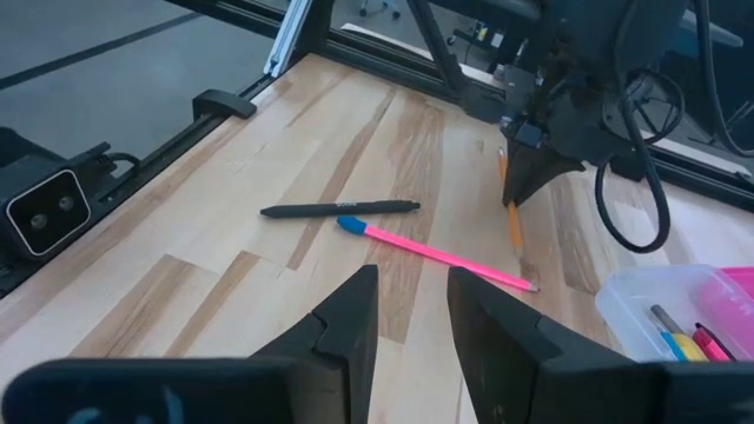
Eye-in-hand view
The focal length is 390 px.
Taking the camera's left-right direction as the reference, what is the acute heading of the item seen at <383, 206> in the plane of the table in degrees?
Around 18°

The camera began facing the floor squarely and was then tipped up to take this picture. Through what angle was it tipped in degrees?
Around 49°

